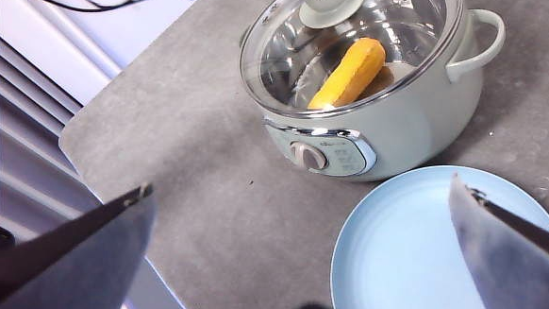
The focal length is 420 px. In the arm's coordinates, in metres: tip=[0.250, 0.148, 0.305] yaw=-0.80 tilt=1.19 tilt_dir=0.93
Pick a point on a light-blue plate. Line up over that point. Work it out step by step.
Light-blue plate: pixel (412, 257)
Where the gripper would land: below the picture
Error right in the picture ≈ 0.003 m
Error up in the picture ≈ 0.109 m
Picture right, in the arm's axes = (cos(yaw), sin(yaw)) = (cos(-0.80), sin(-0.80)) = (0.697, -0.717)
Picture up, in the arm's axes = (-sin(yaw), cos(yaw)) = (0.717, 0.697)
Move = error right × picture right + error up × picture up = 0.003 × (0.697, -0.717) + 0.109 × (0.717, 0.697) = (0.080, 0.074) m
Target = tip + move = (0.250, 0.148) + (0.080, 0.074) = (0.330, 0.222) m
Distance to move = √(0.080² + 0.074²) = 0.109 m
Lined up already (within 0.02 m)? 0.109 ≥ 0.02, so no
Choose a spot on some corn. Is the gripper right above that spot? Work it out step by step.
Corn: pixel (348, 73)
Where the gripper would land: below the picture
Error right in the picture ≈ -0.023 m
Error up in the picture ≈ 0.287 m
Picture right, in the arm's axes = (cos(yaw), sin(yaw)) = (cos(-0.80), sin(-0.80)) = (0.697, -0.717)
Picture up, in the arm's axes = (-sin(yaw), cos(yaw)) = (0.717, 0.697)
Move = error right × picture right + error up × picture up = -0.023 × (0.697, -0.717) + 0.287 × (0.717, 0.697) = (0.190, 0.217) m
Target = tip + move = (0.250, 0.148) + (0.190, 0.217) = (0.440, 0.365) m
Distance to move = √(0.190² + 0.217²) = 0.288 m
Lined up (within 0.02 m)? 0.288 ≥ 0.02, so no
